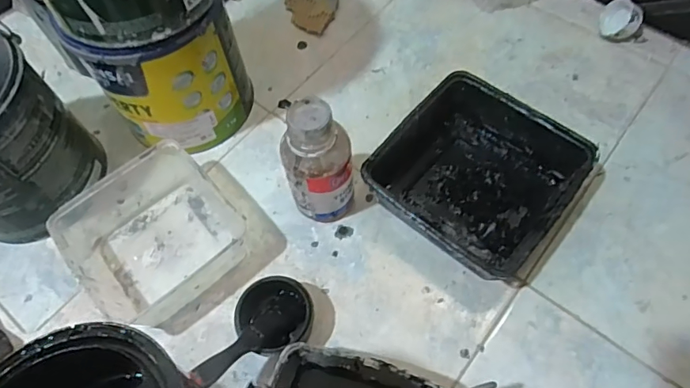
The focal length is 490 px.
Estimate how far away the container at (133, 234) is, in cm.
55.8
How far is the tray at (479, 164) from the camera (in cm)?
57.1
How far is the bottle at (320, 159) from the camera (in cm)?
53.1
